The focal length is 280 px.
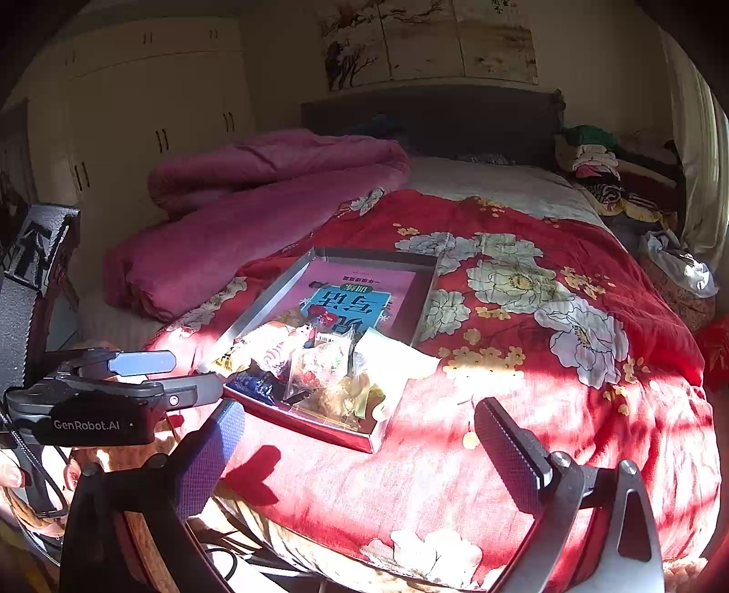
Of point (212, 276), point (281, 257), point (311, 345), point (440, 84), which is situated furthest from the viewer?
point (440, 84)

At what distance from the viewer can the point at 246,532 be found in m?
0.213

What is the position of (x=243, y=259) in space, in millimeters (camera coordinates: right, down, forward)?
(-230, -117, 503)

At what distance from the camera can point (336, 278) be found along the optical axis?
1.471 feet

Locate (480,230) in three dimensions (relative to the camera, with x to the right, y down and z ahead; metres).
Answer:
(0.263, -0.197, 0.557)

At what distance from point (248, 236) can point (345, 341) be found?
37.7 centimetres

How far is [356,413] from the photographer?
223 millimetres

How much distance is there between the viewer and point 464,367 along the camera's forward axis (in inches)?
10.89

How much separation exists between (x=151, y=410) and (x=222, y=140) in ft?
9.596

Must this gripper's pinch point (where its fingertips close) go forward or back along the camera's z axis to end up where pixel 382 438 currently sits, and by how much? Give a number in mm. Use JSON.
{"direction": "forward", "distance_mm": 104}

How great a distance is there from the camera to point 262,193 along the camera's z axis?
2.272 feet

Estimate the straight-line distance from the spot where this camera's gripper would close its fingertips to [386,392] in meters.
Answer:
0.097

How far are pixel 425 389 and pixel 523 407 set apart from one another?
10.2 centimetres

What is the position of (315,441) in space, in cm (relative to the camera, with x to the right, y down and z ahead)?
(-4.3, 11.3, 24.0)

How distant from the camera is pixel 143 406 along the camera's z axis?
9.2cm

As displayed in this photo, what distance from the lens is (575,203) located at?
2.473 ft

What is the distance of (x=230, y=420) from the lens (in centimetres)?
9.6

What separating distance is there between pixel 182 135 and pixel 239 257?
2.337 meters

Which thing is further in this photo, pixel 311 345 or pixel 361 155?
pixel 361 155

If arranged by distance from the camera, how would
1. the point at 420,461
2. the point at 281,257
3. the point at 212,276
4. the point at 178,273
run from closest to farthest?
the point at 420,461 → the point at 178,273 → the point at 212,276 → the point at 281,257

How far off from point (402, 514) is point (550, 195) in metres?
1.151

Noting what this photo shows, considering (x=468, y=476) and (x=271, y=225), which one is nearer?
(x=468, y=476)

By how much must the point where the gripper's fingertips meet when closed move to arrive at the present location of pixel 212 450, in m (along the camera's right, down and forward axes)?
(-0.053, 0.009, -0.050)

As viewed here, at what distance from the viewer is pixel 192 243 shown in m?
0.456

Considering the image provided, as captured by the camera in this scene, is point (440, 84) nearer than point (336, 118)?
Yes

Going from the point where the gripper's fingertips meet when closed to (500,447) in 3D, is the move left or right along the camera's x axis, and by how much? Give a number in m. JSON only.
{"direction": "right", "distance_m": 0.049}

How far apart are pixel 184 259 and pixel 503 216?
2.312 feet
